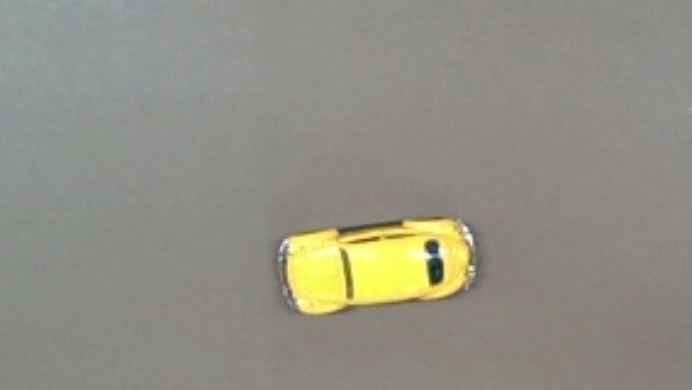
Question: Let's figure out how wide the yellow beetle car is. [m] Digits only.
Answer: 0.045

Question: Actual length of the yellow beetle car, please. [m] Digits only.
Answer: 0.112

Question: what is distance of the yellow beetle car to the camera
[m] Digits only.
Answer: 0.530

